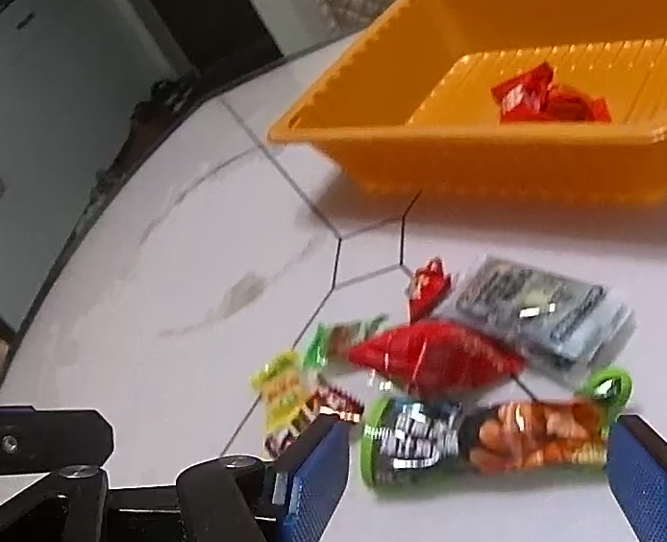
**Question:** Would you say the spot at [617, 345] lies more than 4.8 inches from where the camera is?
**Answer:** Yes

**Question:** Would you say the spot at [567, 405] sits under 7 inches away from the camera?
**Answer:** No

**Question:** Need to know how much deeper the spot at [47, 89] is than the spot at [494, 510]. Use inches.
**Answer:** Approx. 92.8 inches

